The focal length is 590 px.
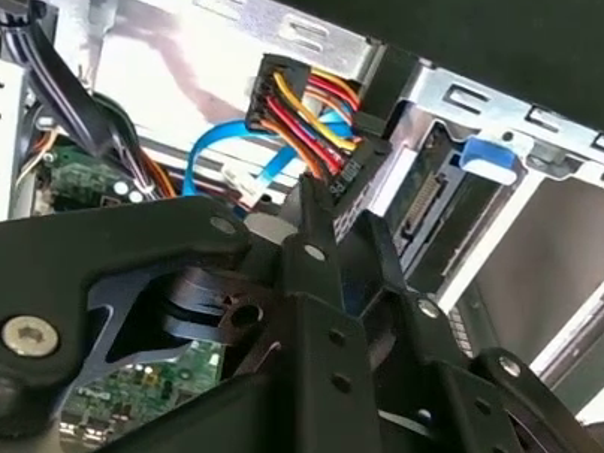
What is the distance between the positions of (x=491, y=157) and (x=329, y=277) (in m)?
0.09

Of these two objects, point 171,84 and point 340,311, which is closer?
point 340,311

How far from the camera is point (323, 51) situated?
0.503 ft

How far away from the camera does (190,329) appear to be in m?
0.11

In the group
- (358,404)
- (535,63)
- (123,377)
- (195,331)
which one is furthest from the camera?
(123,377)

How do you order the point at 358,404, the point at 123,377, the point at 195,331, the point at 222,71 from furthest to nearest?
the point at 123,377, the point at 222,71, the point at 195,331, the point at 358,404

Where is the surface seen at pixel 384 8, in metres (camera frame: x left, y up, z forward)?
(-0.020, 0.052, 0.144)

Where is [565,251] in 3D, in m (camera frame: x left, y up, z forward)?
(-0.114, -0.011, 0.257)

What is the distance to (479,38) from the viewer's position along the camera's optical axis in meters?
0.15

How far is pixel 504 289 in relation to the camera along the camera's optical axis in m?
0.30

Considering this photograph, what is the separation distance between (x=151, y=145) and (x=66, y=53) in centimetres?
9.2

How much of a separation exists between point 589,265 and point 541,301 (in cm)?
3.2

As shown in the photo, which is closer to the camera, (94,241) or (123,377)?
(94,241)

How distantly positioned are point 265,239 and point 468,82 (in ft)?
0.24

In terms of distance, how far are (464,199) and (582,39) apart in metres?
0.06

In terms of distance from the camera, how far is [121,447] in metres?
0.07

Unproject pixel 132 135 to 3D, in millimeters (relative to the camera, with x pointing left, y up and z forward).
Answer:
(78, 42, 273)

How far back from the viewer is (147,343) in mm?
106

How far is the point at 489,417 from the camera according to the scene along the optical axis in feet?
0.31

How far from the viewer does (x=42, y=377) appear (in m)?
0.07

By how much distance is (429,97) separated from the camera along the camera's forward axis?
161 millimetres

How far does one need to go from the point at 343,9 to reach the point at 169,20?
19.5cm
